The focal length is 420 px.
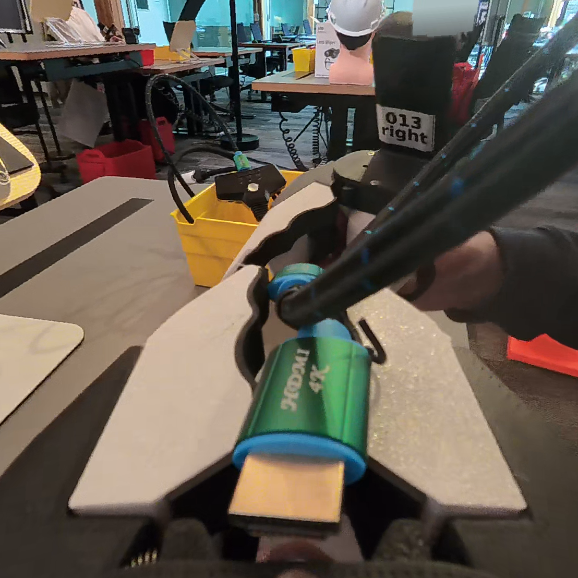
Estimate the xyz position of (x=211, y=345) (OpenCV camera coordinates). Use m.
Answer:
(-0.017, 0.013, 0.093)

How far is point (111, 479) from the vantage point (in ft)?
0.215

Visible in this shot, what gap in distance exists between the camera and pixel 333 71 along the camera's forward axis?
1.761 m

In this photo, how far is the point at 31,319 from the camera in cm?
49.6

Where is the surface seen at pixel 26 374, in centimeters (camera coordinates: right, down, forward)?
(-25.7, 8.4, 41.6)

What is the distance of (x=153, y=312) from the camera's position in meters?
0.514

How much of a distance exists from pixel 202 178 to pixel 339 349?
0.910m

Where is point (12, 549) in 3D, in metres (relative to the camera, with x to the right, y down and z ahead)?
(-0.038, 0.035, 0.057)

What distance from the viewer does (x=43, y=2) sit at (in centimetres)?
232.0

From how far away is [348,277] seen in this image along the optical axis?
6.4 cm

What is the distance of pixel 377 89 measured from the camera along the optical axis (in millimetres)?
261

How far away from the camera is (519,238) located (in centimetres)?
32.4

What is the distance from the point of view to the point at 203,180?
937 millimetres
